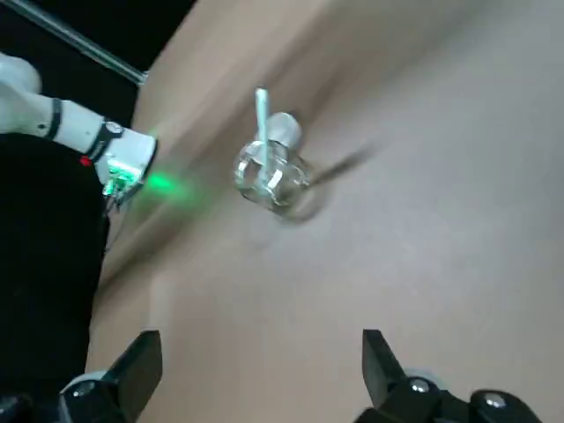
- The spoon seen at (x=261, y=115): offset from the fingertips, in the hand frame?
- Left 17 mm, up 137 mm, forward 251 mm.
- Looking at this photo, what's the depth of the bottle seen at (x=269, y=180)?
- 411 mm.
